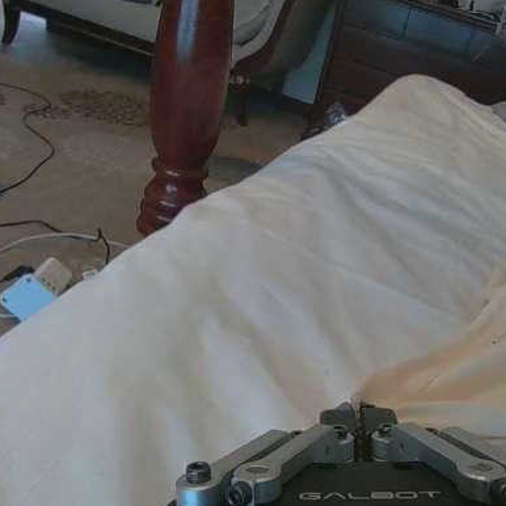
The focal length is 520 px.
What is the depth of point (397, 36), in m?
2.81
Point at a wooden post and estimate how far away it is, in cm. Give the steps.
Pixel: (190, 68)
Endpoints: (150, 102), (222, 109)
Apparent size = sqrt((222 - 150)^2 + (109 - 102)^2) = 72 px
Real size: about 9.1 cm
Depth = focal length * real size / apparent size = 520 * 9.1 / 72 = 65.7 cm
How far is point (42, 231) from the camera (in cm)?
149.3
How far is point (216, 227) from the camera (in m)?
0.37
